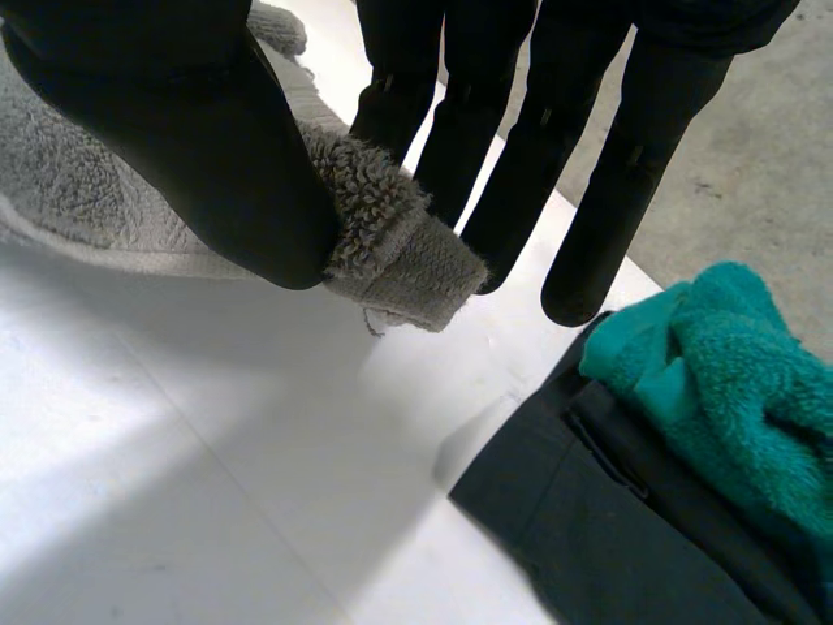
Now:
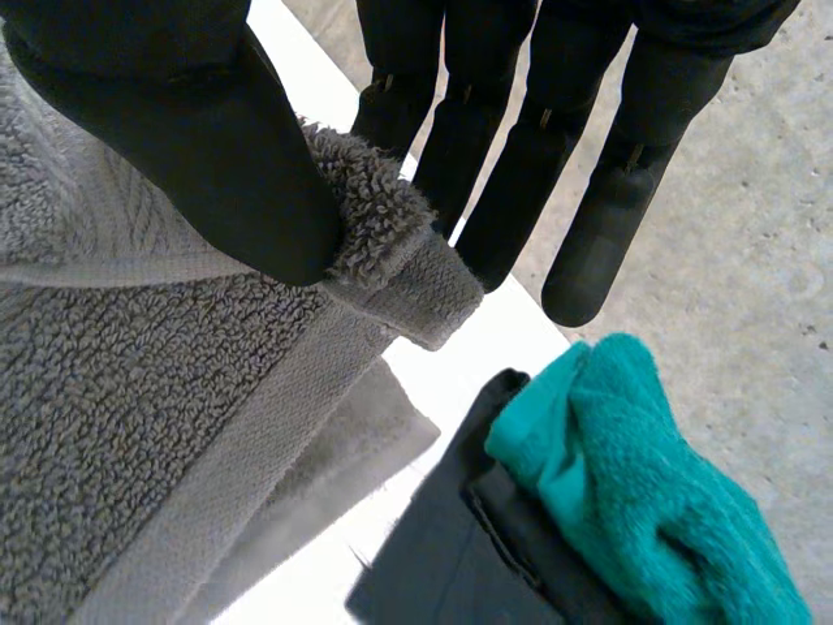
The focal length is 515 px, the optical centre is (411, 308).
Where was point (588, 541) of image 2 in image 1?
[694, 439]
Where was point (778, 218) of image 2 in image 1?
out of view
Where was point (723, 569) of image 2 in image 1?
out of view
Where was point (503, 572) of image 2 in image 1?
[606, 481]
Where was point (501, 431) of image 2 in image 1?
[595, 347]
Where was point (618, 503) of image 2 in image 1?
[718, 384]
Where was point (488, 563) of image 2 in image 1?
[590, 471]
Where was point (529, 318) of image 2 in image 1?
[629, 279]
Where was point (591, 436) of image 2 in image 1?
[690, 340]
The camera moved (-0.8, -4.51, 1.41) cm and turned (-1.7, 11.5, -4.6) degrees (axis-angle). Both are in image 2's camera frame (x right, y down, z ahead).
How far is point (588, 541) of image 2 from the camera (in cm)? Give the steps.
Match in image 1: (694, 439)
Lens distortion: small
Without the rotation = (694, 439) rotated by (1.7, -11.5, 4.6) degrees = (560, 429)
Shift in y = 429 - 541 = -112 px
Pixels from centre = 429 - 308 = 121 px
Depth = (focal length · move down - pixels from centre · move ahead) / shift = (515 · (-4.51) - 121 · 1.41) / (-112) = (-2322.65 - 170.61) / (-112) = -2493.26 / (-112) = 22.3 cm
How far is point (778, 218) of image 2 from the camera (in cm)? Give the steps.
Match in image 1: out of view, so can't triangulate
Depth by eye ≈ 51.4 cm
